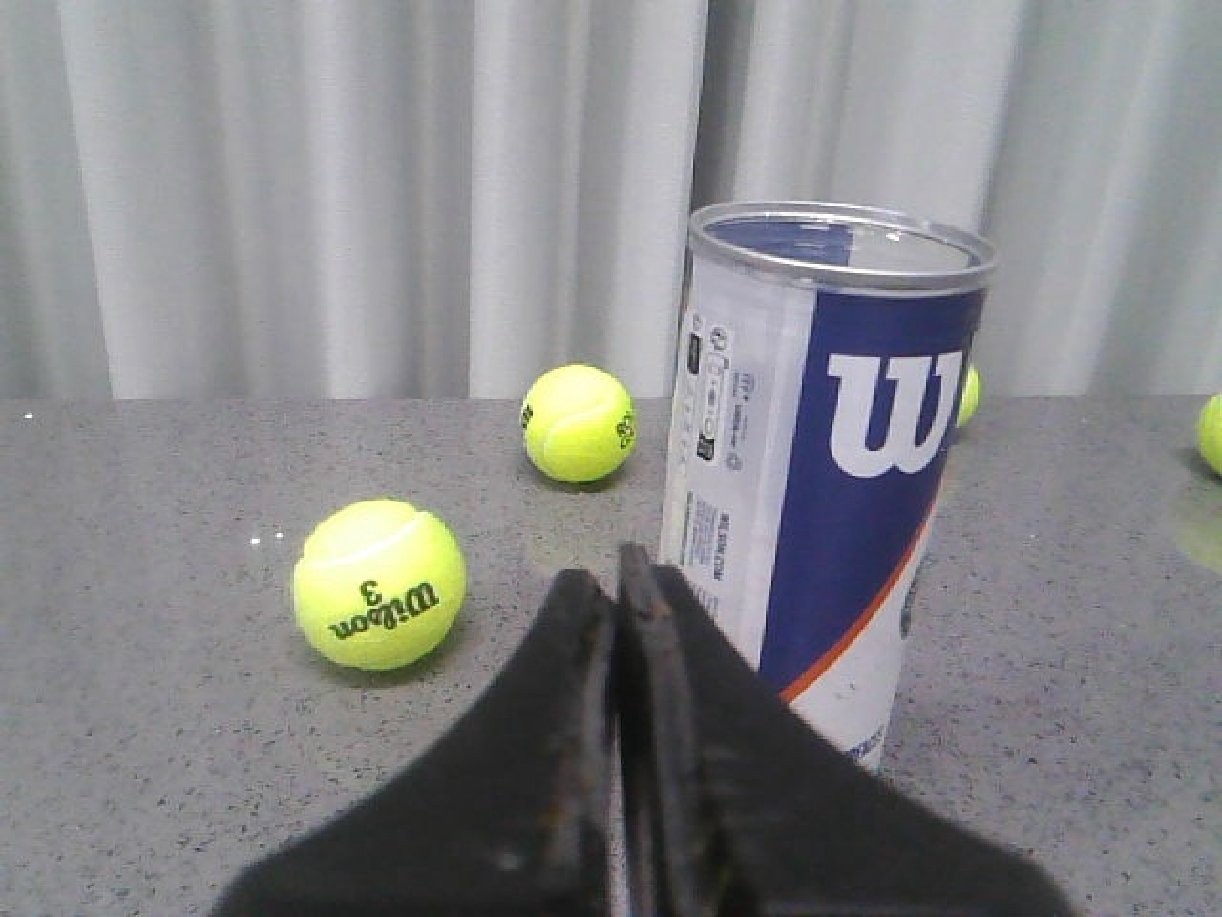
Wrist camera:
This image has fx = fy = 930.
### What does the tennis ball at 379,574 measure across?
About 6.4 cm.

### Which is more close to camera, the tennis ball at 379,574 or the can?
The can.

